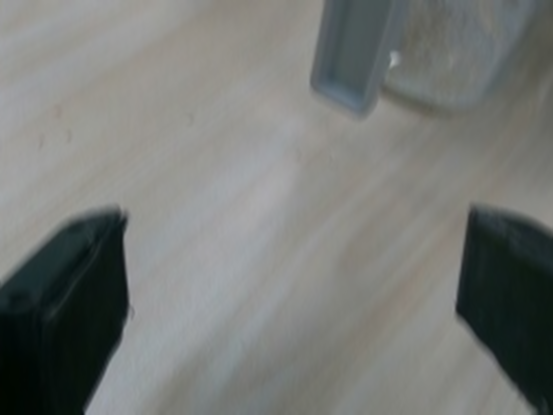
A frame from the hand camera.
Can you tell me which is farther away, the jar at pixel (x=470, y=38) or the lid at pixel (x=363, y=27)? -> The jar.
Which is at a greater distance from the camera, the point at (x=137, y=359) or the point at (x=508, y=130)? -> The point at (x=508, y=130).
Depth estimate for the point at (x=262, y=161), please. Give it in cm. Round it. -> Approximately 17cm.
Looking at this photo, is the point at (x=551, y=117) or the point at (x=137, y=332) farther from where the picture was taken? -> The point at (x=551, y=117).
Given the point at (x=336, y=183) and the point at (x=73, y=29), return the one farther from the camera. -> The point at (x=73, y=29).
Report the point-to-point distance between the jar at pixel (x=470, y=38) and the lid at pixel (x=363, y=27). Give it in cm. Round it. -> Approximately 7cm.
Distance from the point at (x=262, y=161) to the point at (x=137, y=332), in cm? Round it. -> Approximately 7cm.
